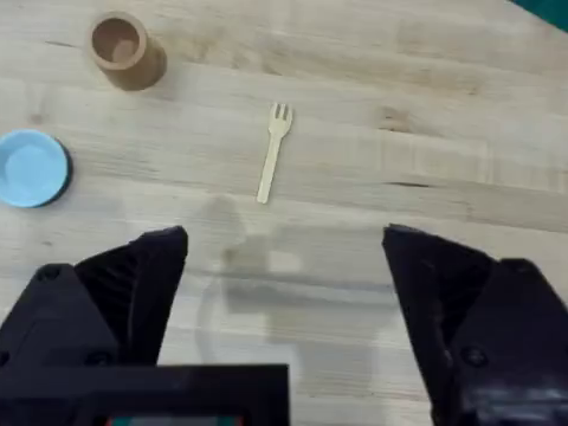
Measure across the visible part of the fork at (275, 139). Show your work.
Actual size ≈ 11.2 cm
Edges: (263, 203), (283, 103)
Size in the image = √((283 - 263)² + (203 - 103)²) = 102 px
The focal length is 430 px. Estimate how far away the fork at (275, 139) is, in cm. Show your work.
Distance from the camera = focal length × actual size / size in the image = 430 × 11.2 / 102 = 47.2 cm
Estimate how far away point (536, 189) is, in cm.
49.5
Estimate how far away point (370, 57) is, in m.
0.49
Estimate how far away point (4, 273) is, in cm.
43.5
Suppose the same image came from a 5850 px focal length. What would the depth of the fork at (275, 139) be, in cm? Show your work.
Distance from the camera = focal length × actual size / size in the image = 5850 × 11.2 / 102 = 642.4 cm
